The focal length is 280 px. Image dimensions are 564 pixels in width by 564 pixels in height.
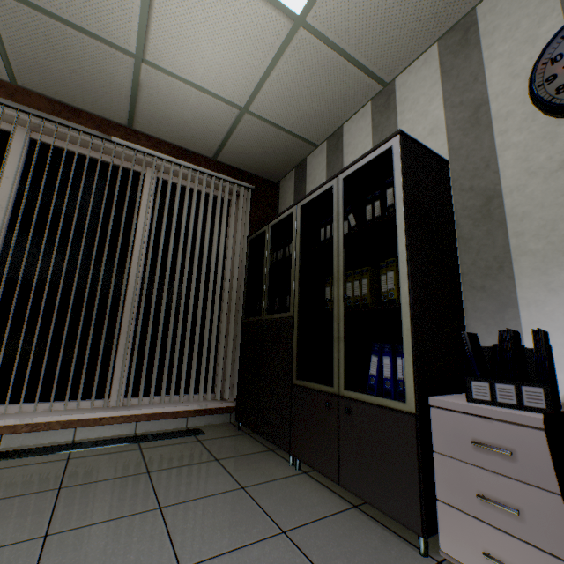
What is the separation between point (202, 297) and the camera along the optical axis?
3.26 m

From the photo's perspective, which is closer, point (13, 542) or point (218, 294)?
point (13, 542)

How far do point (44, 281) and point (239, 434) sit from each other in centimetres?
247

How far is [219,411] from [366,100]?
368 cm

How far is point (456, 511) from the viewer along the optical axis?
1.18 metres

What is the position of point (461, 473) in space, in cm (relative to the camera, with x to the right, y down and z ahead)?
(75, 80, 118)

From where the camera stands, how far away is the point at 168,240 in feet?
11.5

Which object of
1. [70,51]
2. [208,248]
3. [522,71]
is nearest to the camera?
[522,71]

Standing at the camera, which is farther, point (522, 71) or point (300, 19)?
point (300, 19)

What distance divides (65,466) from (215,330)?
1.66 metres

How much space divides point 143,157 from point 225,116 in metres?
1.08

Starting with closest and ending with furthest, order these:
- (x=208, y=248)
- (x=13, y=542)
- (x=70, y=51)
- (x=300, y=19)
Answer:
(x=13, y=542) → (x=300, y=19) → (x=70, y=51) → (x=208, y=248)

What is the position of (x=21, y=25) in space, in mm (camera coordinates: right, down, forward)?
(-2054, -2020, 2225)

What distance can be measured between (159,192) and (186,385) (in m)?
2.26

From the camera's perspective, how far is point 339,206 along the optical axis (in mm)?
2092

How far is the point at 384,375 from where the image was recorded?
1.76 metres

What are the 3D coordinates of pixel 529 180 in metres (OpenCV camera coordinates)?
(1.39, -0.57, 1.59)

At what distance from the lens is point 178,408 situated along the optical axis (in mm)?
2971

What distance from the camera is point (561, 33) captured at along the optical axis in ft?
4.95

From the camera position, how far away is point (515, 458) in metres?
1.04

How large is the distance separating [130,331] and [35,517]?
5.83ft

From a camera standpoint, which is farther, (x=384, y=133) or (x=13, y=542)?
(x=384, y=133)

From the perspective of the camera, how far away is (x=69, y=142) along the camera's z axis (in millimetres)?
3047
